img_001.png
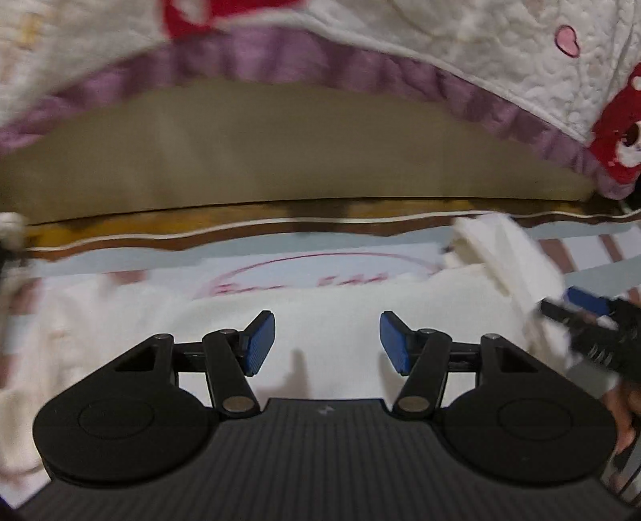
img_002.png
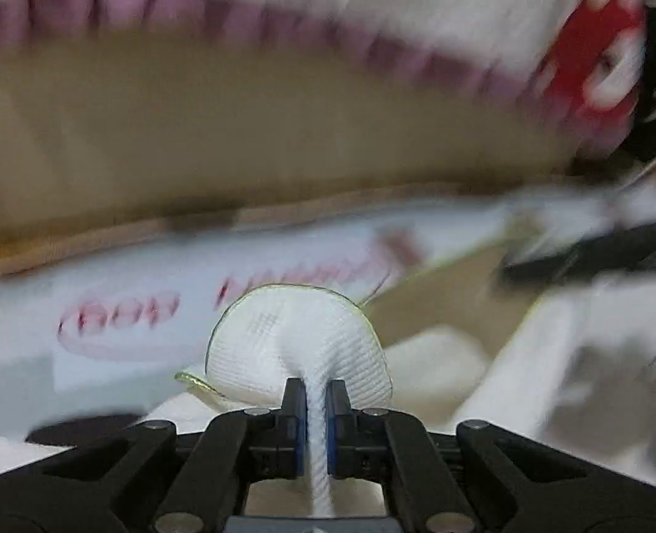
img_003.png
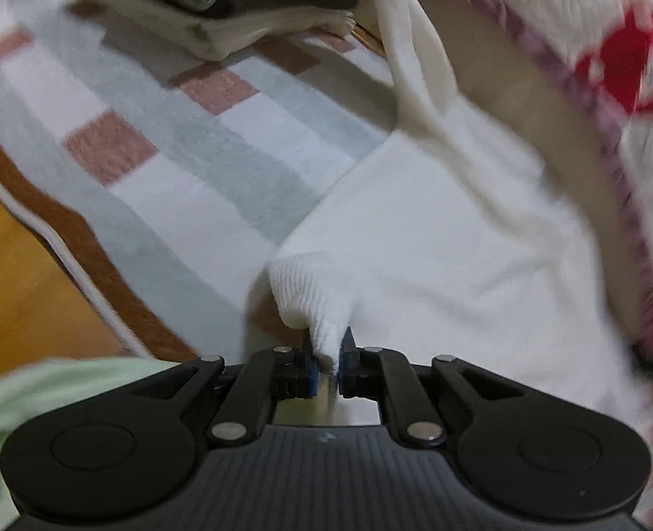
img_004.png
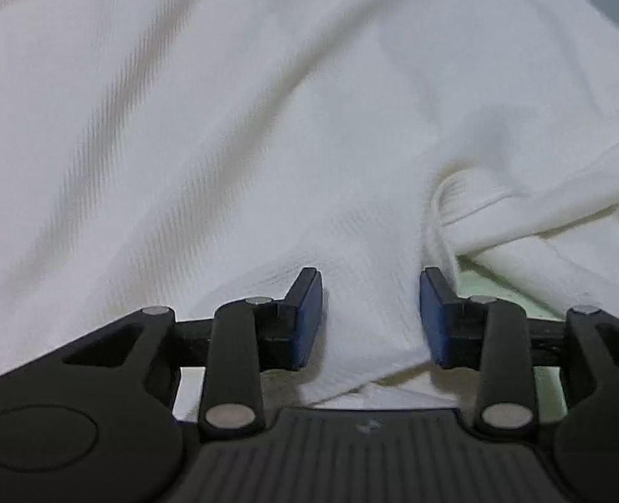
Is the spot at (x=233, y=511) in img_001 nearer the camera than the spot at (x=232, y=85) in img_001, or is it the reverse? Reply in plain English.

The nearer one is the spot at (x=233, y=511) in img_001.

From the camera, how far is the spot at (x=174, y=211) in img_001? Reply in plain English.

Depth: 37.8 cm.

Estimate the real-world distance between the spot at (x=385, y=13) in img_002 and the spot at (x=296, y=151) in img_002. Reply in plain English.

I'd say 17.7 cm.

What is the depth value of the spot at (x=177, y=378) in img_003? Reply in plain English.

Around 8.5 cm.

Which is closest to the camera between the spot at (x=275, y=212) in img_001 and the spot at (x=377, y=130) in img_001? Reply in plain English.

Should be the spot at (x=377, y=130) in img_001.

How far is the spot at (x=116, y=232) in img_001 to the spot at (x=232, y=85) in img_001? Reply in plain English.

Estimated: 26.6 cm.

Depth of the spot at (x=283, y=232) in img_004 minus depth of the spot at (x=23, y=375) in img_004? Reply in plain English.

It's 12.3 cm farther away.

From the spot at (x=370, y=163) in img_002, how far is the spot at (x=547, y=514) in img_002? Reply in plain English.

Looks like 49.6 cm.

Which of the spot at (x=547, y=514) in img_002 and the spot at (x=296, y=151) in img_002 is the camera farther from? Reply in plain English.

I'd go with the spot at (x=296, y=151) in img_002.

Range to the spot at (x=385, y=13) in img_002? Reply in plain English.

41.5 cm, roughly.

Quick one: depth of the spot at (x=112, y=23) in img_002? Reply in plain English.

31.3 cm.

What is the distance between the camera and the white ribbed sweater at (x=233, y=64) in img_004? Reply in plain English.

Somewhere near 23.5 cm.

